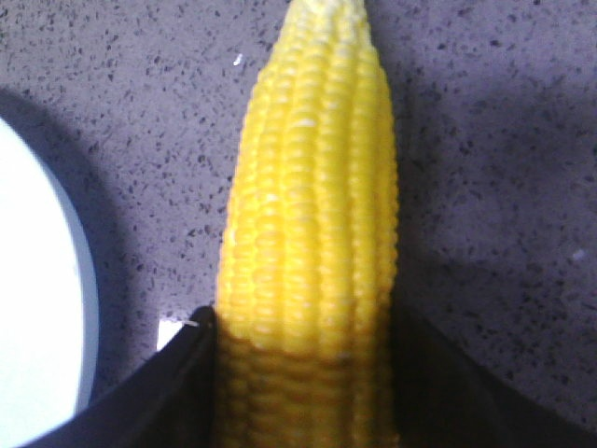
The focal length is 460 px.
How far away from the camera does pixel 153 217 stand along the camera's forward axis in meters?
0.16

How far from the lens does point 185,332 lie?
98mm

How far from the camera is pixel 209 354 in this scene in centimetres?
10.0

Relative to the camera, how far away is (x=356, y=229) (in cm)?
10.3

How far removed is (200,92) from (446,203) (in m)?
0.09

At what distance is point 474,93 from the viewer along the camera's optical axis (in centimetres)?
14.5

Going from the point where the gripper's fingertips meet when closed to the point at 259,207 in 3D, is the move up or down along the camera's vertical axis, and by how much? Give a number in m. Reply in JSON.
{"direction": "up", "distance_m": 0.033}

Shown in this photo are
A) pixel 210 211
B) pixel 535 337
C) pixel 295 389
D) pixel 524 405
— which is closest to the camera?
pixel 524 405

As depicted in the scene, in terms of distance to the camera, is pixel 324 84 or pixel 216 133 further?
pixel 216 133

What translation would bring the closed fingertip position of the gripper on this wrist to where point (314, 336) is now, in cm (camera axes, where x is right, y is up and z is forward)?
(0.1, 0.6, -2.1)

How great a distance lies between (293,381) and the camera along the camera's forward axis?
0.09m

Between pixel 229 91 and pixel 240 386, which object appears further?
pixel 229 91

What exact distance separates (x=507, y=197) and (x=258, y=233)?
8.1 centimetres

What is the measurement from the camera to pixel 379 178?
0.11m

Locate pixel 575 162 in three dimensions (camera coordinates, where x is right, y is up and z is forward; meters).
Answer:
(0.082, 0.015, 0.137)

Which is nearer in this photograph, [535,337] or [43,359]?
[535,337]

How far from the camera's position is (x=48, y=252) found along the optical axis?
15.9 cm

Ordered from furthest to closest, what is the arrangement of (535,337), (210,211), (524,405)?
1. (210,211)
2. (535,337)
3. (524,405)

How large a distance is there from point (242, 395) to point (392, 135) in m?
0.07

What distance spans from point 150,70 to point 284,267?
4.25 inches

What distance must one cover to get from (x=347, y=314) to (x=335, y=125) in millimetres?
43

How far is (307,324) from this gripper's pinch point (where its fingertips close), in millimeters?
22

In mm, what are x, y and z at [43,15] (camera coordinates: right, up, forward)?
(-99, 78, 182)

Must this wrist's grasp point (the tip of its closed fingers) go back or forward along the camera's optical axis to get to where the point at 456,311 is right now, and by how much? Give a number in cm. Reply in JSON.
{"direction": "forward", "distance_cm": 2.2}

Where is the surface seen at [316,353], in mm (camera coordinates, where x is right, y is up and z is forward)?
(4, -29, 95)

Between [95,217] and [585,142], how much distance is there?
16.2 cm

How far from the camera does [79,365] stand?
14.2 centimetres
